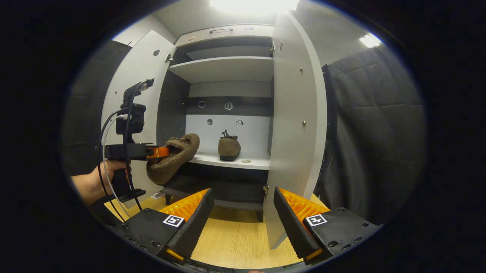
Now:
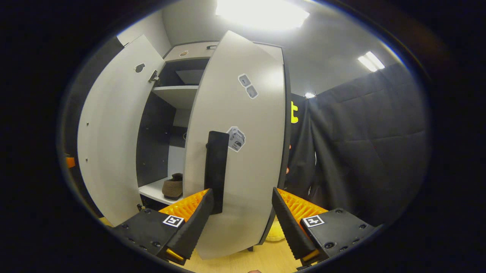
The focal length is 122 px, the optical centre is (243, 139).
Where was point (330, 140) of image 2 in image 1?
[340, 108]
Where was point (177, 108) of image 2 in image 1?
[191, 83]
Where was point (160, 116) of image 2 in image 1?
[176, 89]
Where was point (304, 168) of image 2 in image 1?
hidden
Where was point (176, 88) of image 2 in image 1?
[189, 63]
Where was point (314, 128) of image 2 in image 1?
hidden
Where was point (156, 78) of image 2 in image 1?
[171, 59]
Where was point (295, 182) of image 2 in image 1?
hidden
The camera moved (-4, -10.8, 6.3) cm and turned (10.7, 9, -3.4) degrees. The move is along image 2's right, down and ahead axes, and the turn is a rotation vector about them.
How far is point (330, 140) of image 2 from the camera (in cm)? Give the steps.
In image 1: (340, 108)
Lens distortion: too large to triangulate
Estimated depth ≈ 83.0 cm
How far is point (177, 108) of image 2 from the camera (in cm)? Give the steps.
In image 1: (191, 83)
Lens distortion: too large to triangulate
Estimated depth ≈ 58.4 cm
